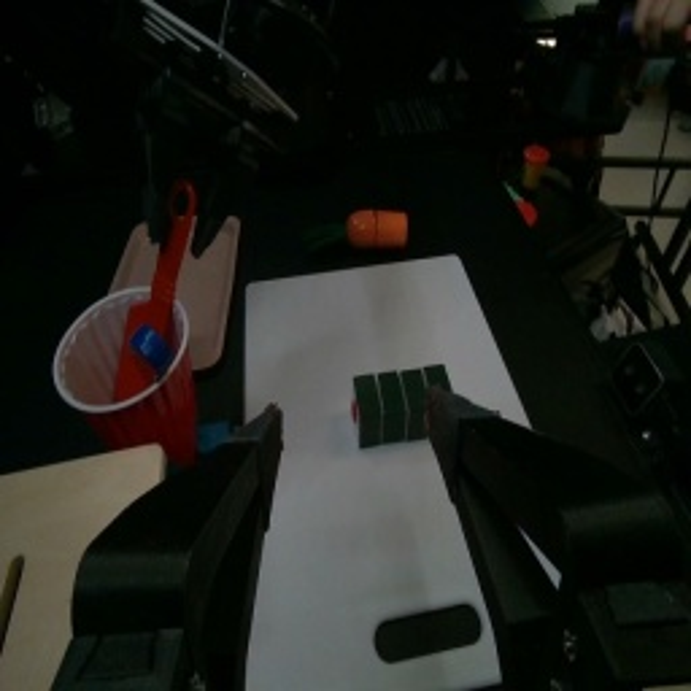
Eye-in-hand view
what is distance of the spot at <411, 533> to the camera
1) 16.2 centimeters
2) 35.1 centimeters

2

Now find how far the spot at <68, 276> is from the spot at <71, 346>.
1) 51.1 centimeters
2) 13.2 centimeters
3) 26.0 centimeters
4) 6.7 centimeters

3

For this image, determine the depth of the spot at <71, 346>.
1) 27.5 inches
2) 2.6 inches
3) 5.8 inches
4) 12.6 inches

4

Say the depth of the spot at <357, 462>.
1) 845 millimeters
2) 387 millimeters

2

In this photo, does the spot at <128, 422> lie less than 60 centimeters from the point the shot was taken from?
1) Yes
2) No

1

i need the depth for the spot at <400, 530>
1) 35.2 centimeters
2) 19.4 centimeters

1

